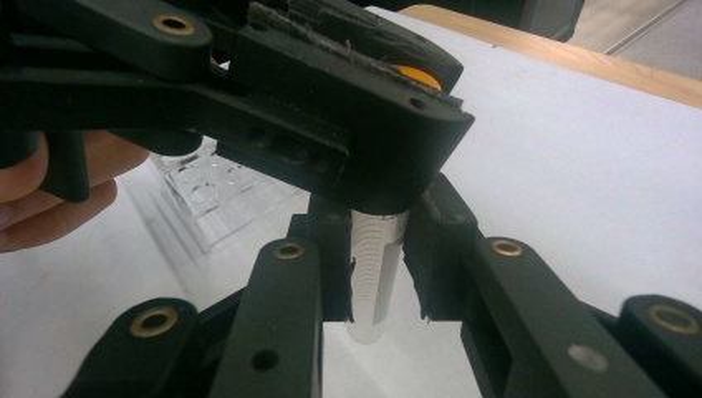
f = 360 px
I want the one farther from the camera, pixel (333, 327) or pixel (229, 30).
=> Pixel (333, 327), it's more distant.
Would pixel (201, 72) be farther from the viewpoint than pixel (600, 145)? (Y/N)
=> N
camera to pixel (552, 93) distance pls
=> The camera is 32.9cm from pixel (552, 93).
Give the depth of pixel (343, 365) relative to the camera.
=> It's roughly 17.6cm from the lens.
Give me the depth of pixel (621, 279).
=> About 19.8cm from the camera.
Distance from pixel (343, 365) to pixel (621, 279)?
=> Somewhere around 16.0cm.
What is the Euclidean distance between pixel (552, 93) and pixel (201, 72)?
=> Roughly 34.0cm in a straight line.
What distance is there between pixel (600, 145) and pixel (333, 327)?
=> It comes to 24.5cm.
